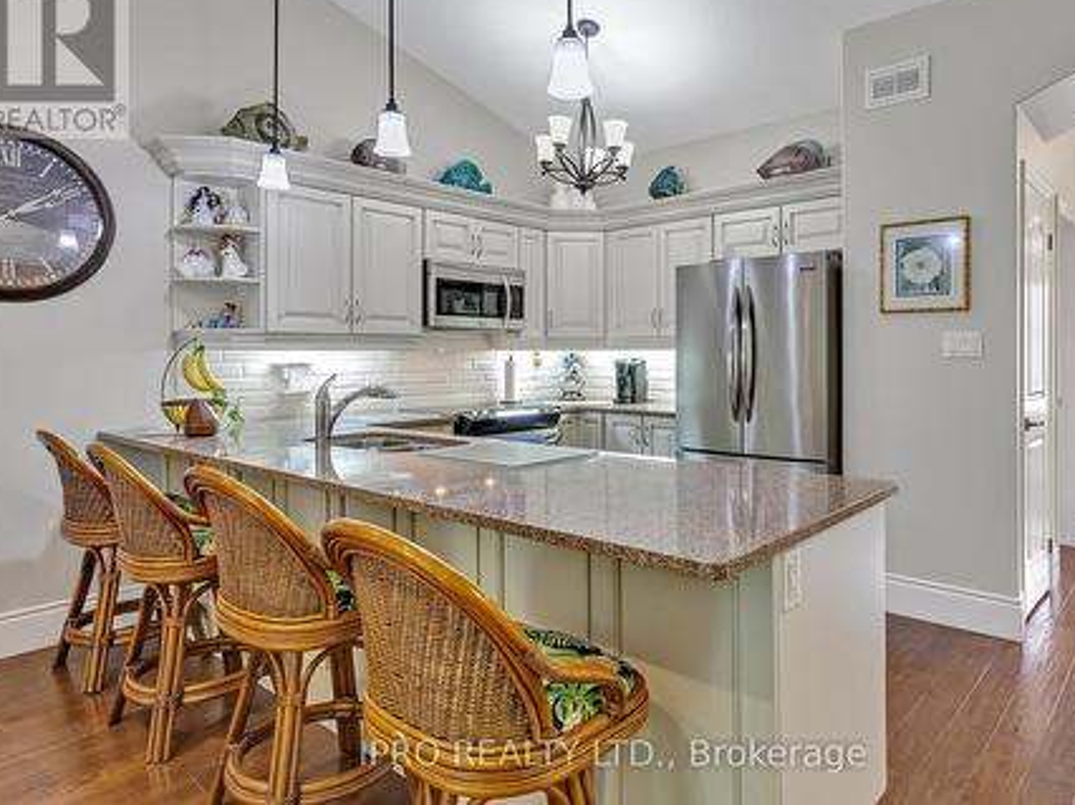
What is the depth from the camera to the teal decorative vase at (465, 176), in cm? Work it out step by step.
Edge pixels: (438, 176), (492, 188)
Physical size across the line of sight ~ 37.0 cm
Apparent size = sqrt((492 - 438)**2 + (188 - 176)**2) = 55 px
Focal length ~ 730 px
Distance = focal length * physical size / apparent size = 730 * 37.0 / 55 = 491.1 cm
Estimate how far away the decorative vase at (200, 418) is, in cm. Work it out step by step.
Edge pixels: (200, 398), (200, 437)
Physical size across the line of sight ~ 16.3 cm
Apparent size = 437 - 398 = 39 px
Distance = focal length * physical size / apparent size = 730 * 16.3 / 39 = 305.1 cm
